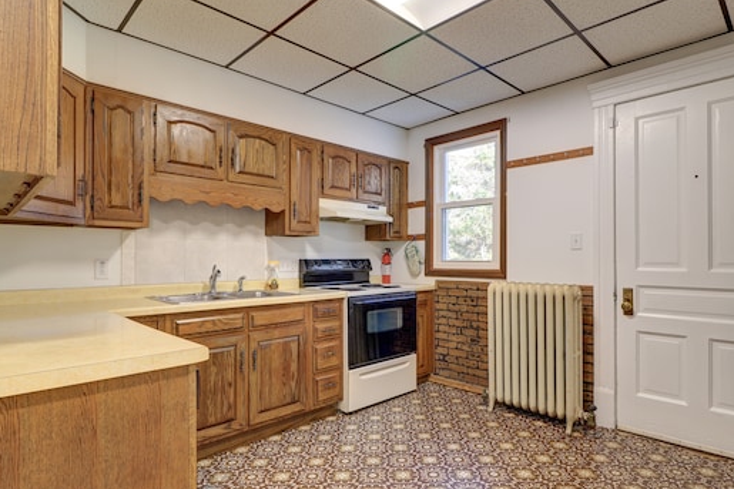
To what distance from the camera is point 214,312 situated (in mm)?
2399

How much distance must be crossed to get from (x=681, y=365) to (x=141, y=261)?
3.38m

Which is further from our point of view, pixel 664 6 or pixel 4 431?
pixel 664 6

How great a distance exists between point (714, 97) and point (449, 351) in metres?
2.52

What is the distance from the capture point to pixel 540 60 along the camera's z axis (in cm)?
272

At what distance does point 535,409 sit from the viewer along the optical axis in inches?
112

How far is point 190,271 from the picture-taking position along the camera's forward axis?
2.90m

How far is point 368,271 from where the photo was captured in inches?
157

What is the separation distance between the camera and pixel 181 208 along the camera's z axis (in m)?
2.89

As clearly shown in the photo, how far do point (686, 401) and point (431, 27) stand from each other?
2.63m

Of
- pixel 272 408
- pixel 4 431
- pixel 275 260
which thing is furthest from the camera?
pixel 275 260

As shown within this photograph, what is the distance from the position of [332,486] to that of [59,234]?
2.03m

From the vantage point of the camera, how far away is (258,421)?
8.34 ft

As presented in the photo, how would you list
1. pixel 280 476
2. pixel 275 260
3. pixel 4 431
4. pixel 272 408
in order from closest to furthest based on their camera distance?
1. pixel 4 431
2. pixel 280 476
3. pixel 272 408
4. pixel 275 260

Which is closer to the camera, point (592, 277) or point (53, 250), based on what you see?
point (53, 250)

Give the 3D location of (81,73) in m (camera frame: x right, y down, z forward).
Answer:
(-1.52, -0.91, 2.37)

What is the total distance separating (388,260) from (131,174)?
2350 mm

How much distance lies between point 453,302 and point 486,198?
0.93m

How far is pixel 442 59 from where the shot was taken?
272 cm

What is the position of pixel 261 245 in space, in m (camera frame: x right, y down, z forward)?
(-0.81, 0.02, 3.28)

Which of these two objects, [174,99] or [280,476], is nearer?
[280,476]

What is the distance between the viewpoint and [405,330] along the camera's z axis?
3.41m

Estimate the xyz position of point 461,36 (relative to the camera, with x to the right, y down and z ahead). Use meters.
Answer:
(0.54, -1.18, 2.45)
